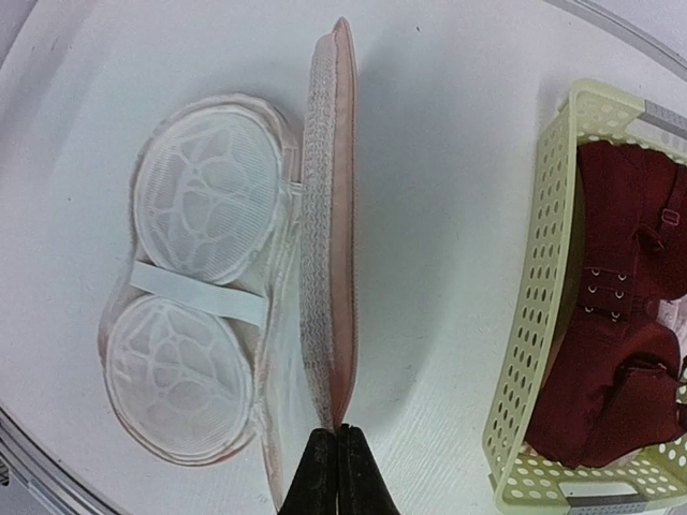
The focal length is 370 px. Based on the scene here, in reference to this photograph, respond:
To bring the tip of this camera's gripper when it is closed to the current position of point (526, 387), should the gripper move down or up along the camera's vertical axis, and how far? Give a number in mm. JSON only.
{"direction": "down", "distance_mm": 30}

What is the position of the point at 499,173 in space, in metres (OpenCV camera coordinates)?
(0.132, -0.069, 0.273)

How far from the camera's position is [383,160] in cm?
28.6

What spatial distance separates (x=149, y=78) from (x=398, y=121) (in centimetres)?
26.0

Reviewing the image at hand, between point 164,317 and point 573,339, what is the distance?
315 mm

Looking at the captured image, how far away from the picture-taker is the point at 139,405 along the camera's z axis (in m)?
0.297

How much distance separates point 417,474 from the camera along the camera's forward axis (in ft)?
0.894

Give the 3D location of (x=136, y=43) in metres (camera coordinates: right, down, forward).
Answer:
(-0.226, -0.244, 0.328)

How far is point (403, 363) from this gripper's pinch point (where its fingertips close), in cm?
19.3

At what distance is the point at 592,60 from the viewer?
0.262 meters

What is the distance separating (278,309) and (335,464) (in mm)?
208

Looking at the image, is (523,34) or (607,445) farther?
(523,34)

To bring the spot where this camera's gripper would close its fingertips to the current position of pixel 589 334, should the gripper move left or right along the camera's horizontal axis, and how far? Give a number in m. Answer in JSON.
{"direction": "right", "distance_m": 0.157}

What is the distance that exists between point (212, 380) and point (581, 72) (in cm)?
43.6

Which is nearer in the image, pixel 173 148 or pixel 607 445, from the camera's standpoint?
pixel 607 445

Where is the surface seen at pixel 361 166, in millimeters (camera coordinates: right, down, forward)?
(20, -73, 288)

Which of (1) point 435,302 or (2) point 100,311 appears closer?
(1) point 435,302

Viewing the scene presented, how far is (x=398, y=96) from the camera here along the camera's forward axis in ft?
0.938

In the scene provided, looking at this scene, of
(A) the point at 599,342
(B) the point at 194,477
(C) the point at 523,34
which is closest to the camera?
(A) the point at 599,342

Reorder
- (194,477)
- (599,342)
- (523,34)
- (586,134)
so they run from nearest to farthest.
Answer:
(599,342) < (586,134) < (523,34) < (194,477)

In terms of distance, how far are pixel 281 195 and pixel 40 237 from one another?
30.8 centimetres

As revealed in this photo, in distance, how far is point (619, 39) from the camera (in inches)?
10.17

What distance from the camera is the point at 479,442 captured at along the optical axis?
266mm

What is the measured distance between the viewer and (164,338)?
295 millimetres

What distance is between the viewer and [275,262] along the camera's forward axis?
28.4 cm

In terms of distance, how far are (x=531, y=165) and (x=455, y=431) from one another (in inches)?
8.95

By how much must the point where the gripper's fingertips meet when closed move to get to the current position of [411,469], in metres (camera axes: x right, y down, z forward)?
(0.063, 0.127, 0.179)
